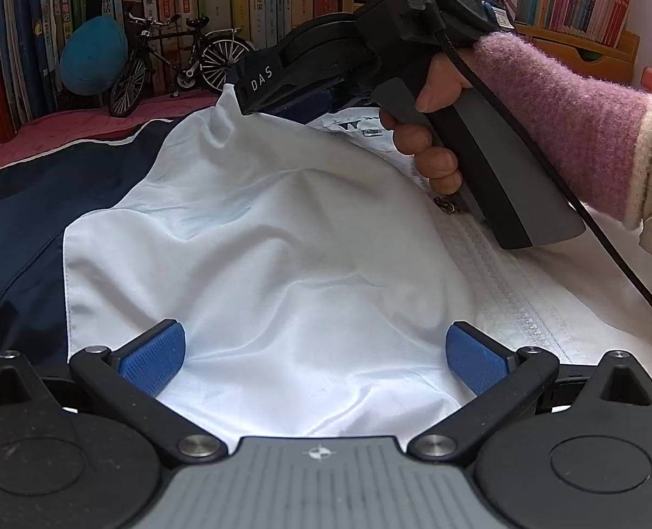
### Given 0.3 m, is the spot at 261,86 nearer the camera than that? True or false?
True

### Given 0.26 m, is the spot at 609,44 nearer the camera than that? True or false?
False

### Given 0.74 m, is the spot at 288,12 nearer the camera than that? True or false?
True

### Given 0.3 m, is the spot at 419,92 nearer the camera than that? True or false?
True

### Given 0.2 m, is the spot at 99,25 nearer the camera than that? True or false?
False

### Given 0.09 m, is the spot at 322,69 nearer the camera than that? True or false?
False

